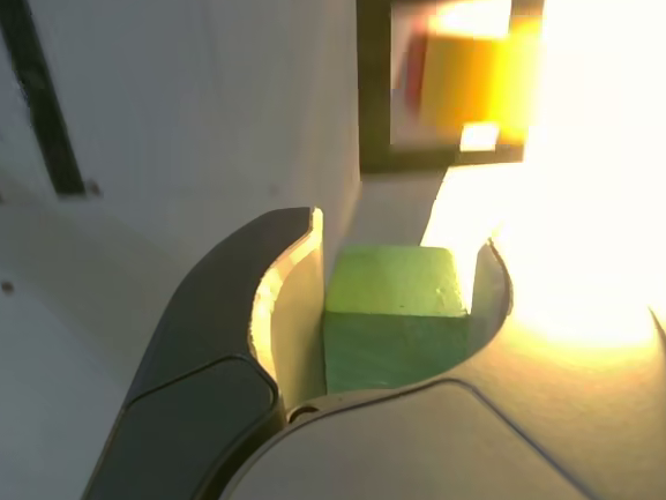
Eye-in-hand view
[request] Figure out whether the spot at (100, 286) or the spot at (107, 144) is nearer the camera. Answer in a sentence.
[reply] Of the spot at (107, 144) and the spot at (100, 286), the camera is closer to the spot at (107, 144).
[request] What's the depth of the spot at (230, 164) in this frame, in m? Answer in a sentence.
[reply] From the viewpoint of this photo, the spot at (230, 164) is 0.272 m away.
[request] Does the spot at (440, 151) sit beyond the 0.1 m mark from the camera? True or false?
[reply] true
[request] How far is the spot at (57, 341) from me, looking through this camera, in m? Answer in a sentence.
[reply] The camera sees the spot at (57, 341) at a depth of 0.329 m.
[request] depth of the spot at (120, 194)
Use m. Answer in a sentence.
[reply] The estimated depth of the spot at (120, 194) from the camera is 0.280 m.
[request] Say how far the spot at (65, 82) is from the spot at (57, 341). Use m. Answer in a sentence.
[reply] A straight line from the spot at (65, 82) to the spot at (57, 341) would be 0.189 m long.
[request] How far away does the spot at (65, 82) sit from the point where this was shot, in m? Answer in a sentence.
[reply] In camera coordinates, the spot at (65, 82) has a depth of 0.252 m.
